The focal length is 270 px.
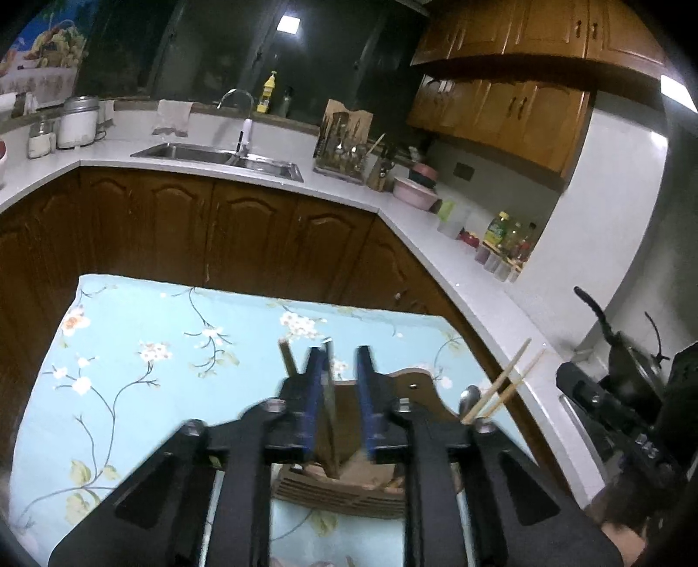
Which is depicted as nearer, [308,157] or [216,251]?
[216,251]

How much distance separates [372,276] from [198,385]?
3.071 ft

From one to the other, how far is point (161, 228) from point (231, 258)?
0.362m

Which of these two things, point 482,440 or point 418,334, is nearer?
point 482,440

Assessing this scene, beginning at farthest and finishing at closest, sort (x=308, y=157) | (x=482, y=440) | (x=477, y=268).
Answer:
(x=308, y=157) → (x=477, y=268) → (x=482, y=440)

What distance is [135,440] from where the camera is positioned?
0.642ft

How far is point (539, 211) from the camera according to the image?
90.4 cm

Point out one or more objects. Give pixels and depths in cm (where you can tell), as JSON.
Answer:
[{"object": "wooden utensil holder", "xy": [349, 476]}, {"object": "spoon", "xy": [468, 399], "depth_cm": 20.8}, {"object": "dark chopstick", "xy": [327, 393]}, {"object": "floral blue tablecloth", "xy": [144, 362], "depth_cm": 28.0}]

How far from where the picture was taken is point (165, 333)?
1.086 feet

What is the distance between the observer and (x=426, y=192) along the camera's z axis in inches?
55.63

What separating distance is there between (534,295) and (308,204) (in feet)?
3.087

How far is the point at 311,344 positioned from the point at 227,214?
2.757 ft

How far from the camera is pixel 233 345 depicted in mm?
368

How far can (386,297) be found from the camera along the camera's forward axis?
101.5cm

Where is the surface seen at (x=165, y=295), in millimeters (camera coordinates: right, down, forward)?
(-284, 15, 386)

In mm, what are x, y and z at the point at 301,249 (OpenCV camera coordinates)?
(-159, -169, 1219)

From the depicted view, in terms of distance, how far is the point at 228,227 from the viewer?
1.071m

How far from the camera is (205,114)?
1170 mm
